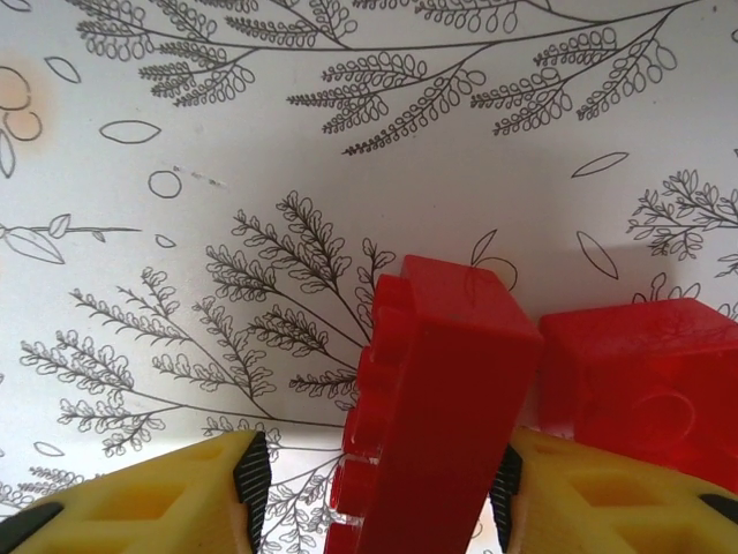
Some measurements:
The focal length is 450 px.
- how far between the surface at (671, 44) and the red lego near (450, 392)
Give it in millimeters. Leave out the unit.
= 73
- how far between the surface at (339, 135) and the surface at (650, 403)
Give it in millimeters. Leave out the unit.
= 74
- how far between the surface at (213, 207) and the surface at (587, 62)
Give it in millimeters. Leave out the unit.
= 75
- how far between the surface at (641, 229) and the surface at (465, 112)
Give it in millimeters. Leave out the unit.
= 43
